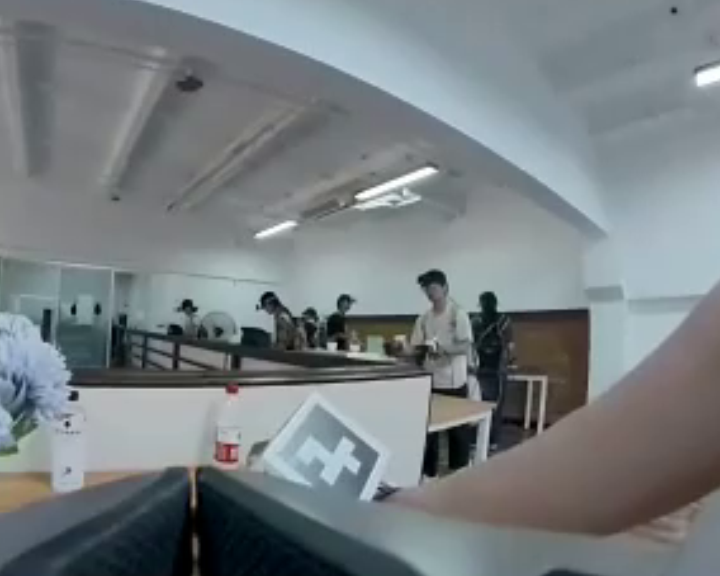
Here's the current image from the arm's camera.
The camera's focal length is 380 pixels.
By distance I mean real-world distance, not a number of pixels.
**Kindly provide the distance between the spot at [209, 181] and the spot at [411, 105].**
Approx. 389 cm.

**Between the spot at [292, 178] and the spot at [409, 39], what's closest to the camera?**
The spot at [409, 39].

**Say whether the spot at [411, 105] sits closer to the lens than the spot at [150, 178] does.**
Yes.

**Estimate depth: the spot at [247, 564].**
Approx. 8 cm.

